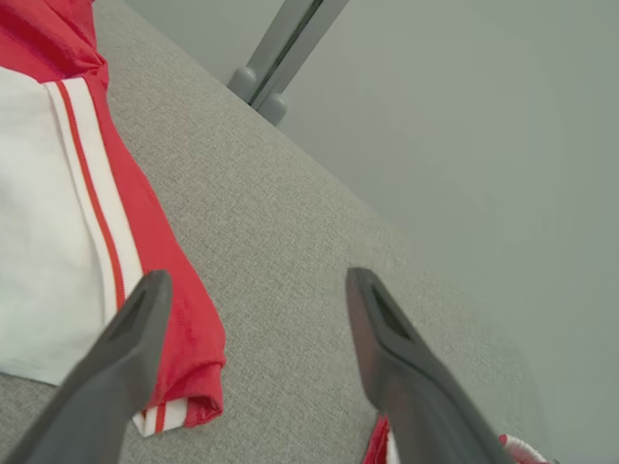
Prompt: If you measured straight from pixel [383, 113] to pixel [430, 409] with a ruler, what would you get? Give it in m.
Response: 0.708 meters.

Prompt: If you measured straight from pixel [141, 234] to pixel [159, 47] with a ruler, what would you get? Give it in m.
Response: 0.251 meters.

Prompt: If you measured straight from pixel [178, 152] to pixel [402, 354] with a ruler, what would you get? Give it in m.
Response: 0.248 meters.

